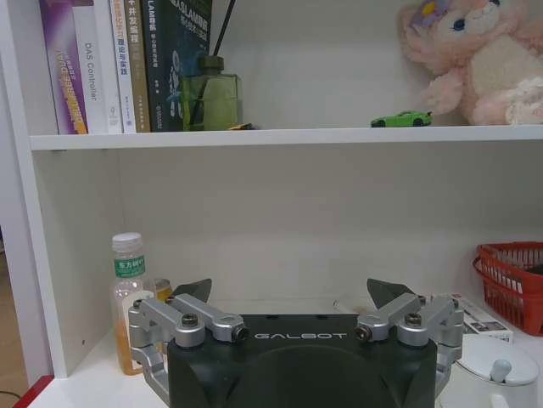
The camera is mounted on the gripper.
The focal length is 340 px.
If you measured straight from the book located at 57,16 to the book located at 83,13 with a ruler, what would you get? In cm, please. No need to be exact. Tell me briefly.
Estimated: 4 centimetres.
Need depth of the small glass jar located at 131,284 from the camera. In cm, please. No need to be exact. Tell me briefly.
The camera is 47 centimetres from the small glass jar located at 131,284.
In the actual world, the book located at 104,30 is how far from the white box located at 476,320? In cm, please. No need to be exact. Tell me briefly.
I get 73 centimetres.
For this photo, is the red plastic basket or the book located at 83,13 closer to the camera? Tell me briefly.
It looks like the book is nearer.
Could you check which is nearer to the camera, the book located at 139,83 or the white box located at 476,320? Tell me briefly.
Should be the book.
